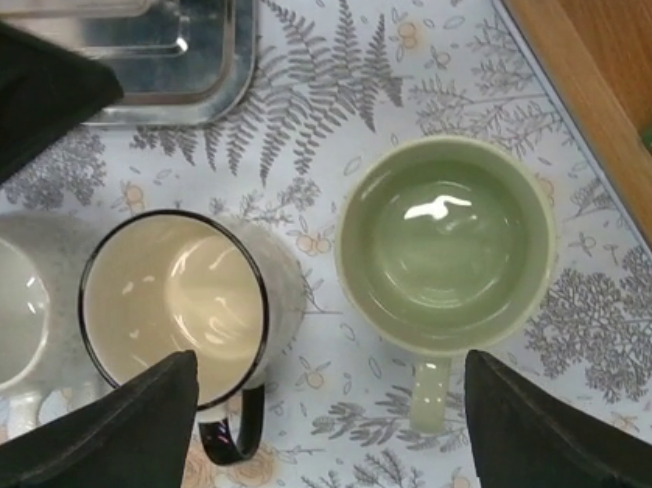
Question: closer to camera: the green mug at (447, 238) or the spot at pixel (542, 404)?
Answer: spot at pixel (542, 404)

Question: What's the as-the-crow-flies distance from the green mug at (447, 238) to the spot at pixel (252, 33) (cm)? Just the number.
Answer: 15.1

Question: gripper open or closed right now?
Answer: It's open, with the two black fingers well apart.

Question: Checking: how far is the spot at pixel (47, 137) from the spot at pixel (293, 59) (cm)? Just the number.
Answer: 16.5

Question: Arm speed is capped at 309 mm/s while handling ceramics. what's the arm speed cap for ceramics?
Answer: The cap is 309 mm/s.

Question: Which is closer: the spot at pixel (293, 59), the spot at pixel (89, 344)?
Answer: spot at pixel (89, 344)

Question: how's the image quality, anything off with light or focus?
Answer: It's lit well enough to see everything clearly, though a bit soft, with bright reflections on the glossy surfaces.

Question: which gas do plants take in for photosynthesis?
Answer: Plants take in carbon dioxide.

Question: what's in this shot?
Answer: A wrist or gripper camera looks down at a few mugs on a leaf- and flower-patterned surface, with part of a shiny metal tray at the top and wood in the corner.

